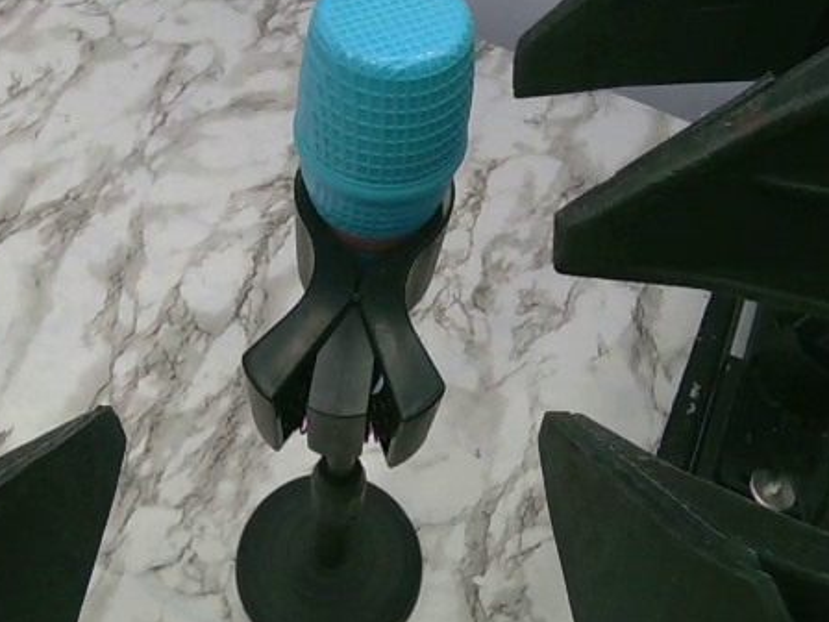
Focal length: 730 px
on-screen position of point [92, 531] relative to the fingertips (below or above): Below
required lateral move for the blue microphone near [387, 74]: Right
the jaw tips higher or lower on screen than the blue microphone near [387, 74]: Lower
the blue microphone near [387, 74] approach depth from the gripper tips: 2.4 inches
